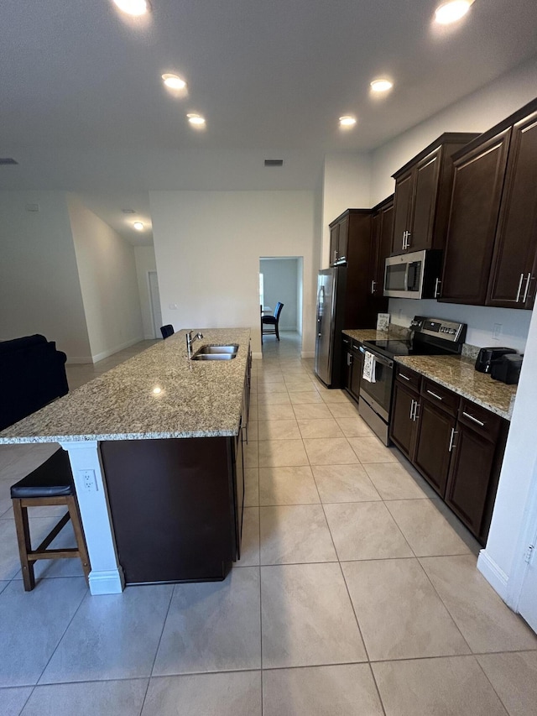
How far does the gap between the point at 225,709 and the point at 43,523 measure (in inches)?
61.8

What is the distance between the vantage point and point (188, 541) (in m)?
1.39

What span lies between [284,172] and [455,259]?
3563 millimetres

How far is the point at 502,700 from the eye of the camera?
1023mm

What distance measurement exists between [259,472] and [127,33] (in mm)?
3303

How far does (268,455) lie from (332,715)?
5.24ft

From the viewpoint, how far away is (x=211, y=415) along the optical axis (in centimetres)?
131

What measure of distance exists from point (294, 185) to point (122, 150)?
2741 millimetres

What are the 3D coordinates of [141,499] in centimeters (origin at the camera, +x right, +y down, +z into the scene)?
(-58, 65, 133)

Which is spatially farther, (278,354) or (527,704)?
(278,354)

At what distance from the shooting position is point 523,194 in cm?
159

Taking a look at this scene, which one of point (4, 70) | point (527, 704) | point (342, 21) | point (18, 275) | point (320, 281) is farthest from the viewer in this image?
point (18, 275)

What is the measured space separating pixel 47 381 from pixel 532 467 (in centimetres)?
432

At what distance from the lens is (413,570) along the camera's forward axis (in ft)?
4.94

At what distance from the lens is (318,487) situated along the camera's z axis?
6.99 ft

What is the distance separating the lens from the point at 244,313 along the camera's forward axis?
19.4ft

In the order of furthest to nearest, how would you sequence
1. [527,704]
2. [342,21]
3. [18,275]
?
[18,275]
[342,21]
[527,704]

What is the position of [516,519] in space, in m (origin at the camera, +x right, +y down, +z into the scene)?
(1.11, 0.72, 1.29)

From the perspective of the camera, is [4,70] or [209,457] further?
[4,70]

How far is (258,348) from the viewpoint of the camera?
19.5ft

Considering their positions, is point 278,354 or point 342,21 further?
point 278,354

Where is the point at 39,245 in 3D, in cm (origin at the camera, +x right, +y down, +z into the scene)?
(-426, -210, 539)

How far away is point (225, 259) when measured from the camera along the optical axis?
18.6 ft
